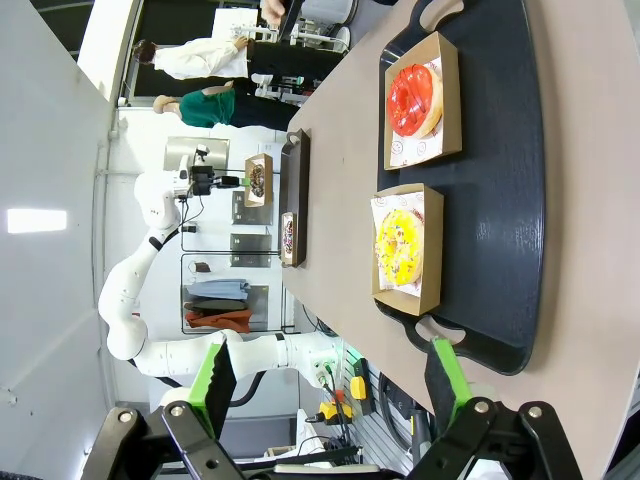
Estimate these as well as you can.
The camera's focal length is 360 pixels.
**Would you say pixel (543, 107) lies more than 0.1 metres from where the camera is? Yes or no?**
yes

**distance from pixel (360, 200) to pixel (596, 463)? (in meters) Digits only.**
0.52

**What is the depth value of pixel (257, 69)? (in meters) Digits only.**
2.33

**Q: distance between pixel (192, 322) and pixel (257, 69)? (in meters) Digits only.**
2.88

